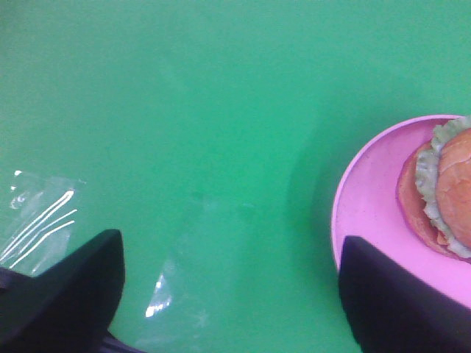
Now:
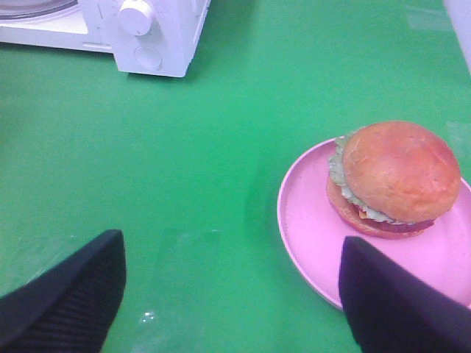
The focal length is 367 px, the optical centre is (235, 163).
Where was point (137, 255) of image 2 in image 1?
[155, 219]
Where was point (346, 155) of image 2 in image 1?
[449, 162]
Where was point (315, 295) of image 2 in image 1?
hidden
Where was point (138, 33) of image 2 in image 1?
out of view
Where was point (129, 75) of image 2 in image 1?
out of view
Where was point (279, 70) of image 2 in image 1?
out of view
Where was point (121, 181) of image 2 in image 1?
[143, 116]
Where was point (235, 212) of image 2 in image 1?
[277, 187]
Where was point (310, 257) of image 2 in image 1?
hidden
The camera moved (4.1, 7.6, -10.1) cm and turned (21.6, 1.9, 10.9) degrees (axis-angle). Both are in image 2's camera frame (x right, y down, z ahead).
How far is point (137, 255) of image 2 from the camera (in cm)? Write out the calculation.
In image 1: (155, 219)
Lens distortion: small
With the camera's turn undone = (155, 219) rotated by (-21.6, -1.9, -10.9) degrees = (157, 397)
Shift in y = 397 - 255 = 142 px
Pixels from centre = 397 - 163 = 234 px
Depth = (focal length × move down - pixels from centre × move ahead) / shift = (367 × 7.6 - 234 × (-10.1)) / 142 = (2789.2 - (-2363.4)) / 142 = 5152.6 / 142 = 36.3 cm
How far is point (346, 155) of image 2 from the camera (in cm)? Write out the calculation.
In image 1: (449, 162)
Lens distortion: small
With the camera's turn undone = (449, 162) rotated by (-21.6, -1.9, -10.9) degrees = (453, 262)
Shift in x = 453 - 346 = 107 px
Pixels from centre = 453 - 235 = 218 px
Depth = (focal length × move right - pixels from centre × move ahead) / shift = (367 × 4.1 - 218 × (-10.1)) / 107 = (1504.7 - (-2201.8)) / 107 = 3706.5 / 107 = 34.6 cm
